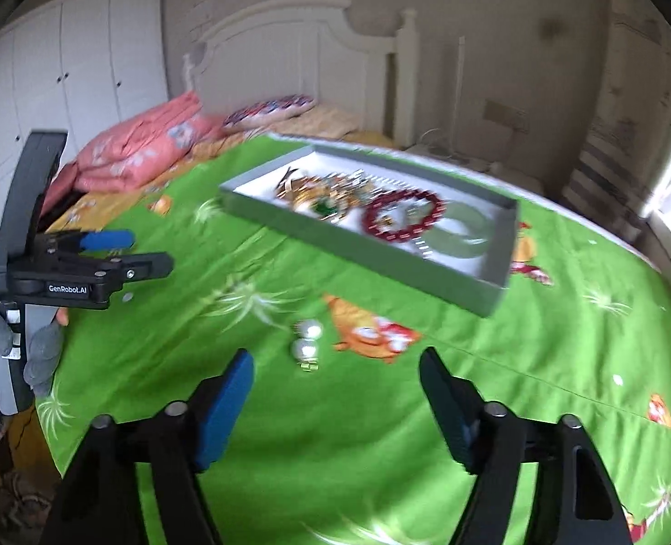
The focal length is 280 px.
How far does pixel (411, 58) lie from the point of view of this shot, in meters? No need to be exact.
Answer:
0.77 meters, roughly.
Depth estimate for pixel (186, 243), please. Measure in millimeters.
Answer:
Around 256 millimeters.
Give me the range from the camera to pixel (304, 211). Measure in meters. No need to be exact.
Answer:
0.29 meters or so.
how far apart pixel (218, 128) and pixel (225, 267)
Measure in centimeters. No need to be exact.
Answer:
The distance is about 116 centimeters.
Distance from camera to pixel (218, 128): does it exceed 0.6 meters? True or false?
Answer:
True
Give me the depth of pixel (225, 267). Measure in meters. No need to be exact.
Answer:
The camera is 0.23 meters from pixel (225, 267).
